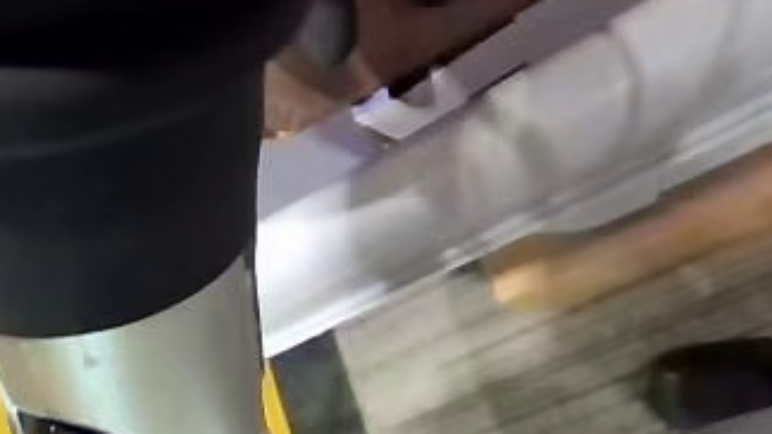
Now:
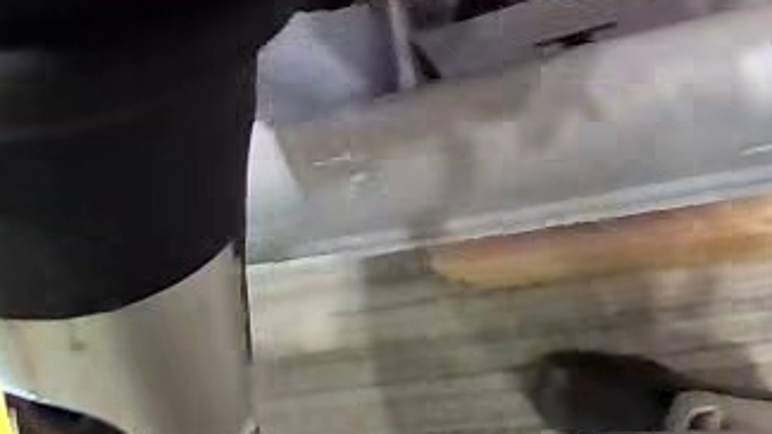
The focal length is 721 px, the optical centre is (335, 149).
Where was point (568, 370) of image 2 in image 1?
[679, 368]
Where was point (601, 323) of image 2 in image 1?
[696, 310]
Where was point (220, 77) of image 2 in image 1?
on the gripper
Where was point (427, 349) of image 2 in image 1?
[535, 379]
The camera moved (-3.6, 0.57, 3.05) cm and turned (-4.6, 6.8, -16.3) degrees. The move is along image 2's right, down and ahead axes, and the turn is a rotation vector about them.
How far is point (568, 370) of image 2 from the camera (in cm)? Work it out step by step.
In image 1: (679, 368)
Lens distortion: small
Corrected for the turn = (679, 368) rotated by (4.6, -6.8, 16.3) degrees = (512, 369)
Shift in x = 512 - 568 = -56 px
Pixels from centre = 512 - 335 = 177 px
Depth = (focal length * move right - pixels from centre * move ahead) / shift = (721 * (-3.6) - 177 * 3.05) / (-56) = (-2595.6 - 539.85) / (-56) = -3135.45 / (-56) = 56.0 cm
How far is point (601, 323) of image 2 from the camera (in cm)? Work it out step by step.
In image 1: (696, 310)
Lens distortion: small
Corrected for the turn = (696, 310) rotated by (4.6, -6.8, 16.3) degrees = (543, 322)
Shift in x = 543 - 601 = -58 px
Pixels from centre = 543 - 335 = 208 px
Depth = (focal length * move right - pixels from centre * move ahead) / shift = (721 * (-3.6) - 208 * 3.05) / (-58) = (-2595.6 - 634.4) / (-58) = -3230 / (-58) = 55.7 cm
